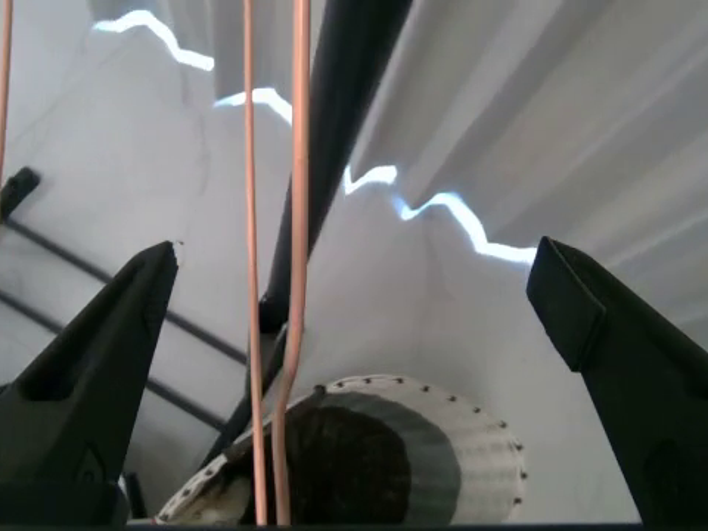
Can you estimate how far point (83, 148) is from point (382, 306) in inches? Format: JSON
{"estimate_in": 32.7}
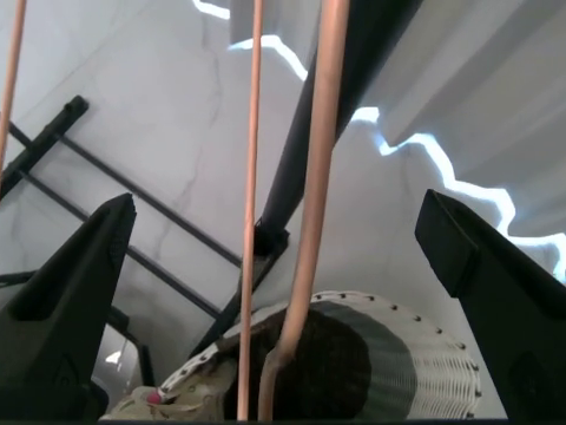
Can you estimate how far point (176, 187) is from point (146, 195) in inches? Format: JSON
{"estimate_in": 3.3}
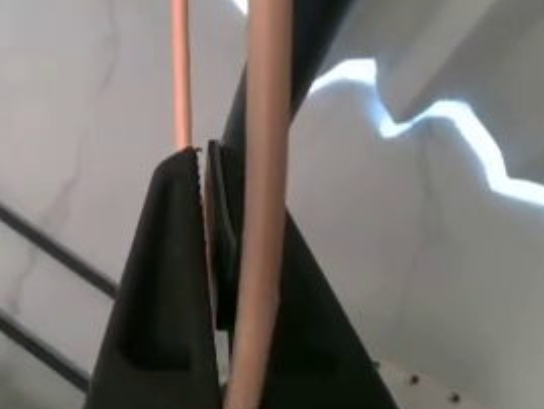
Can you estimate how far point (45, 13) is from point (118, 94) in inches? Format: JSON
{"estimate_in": 8.8}
